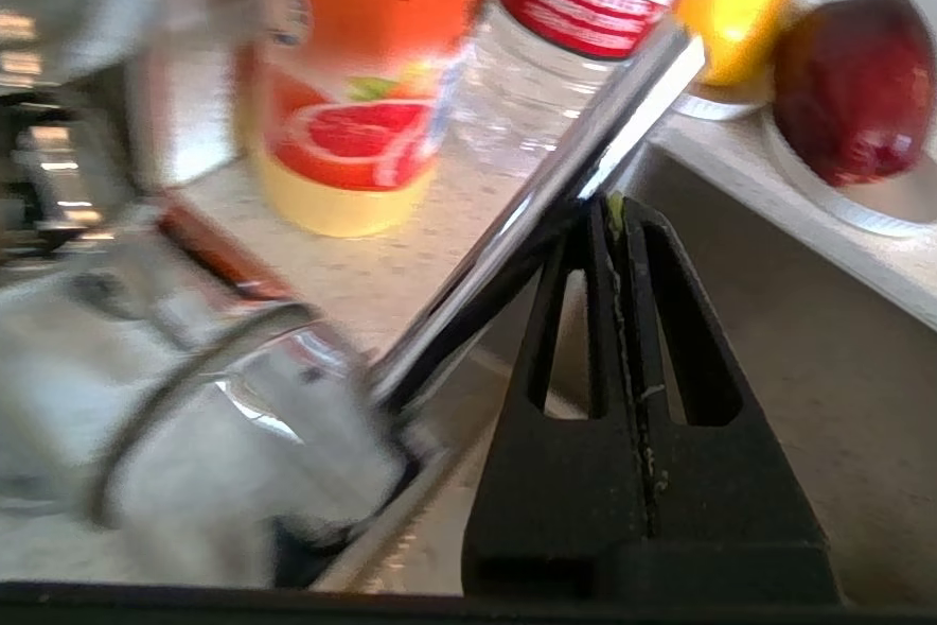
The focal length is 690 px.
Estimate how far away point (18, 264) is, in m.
0.104
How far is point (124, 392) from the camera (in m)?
0.102
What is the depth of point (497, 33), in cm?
24.2
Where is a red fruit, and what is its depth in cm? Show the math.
Location: (858, 66)
Edge pixels: (834, 2), (881, 179)
Size in pixels = √((881 - 834)² + (179 - 2)²) = 183 px
Actual size ≈ 8.9 cm
Depth = focal length · actual size / size in pixels = 690 · 8.9 / 183 = 33.6 cm
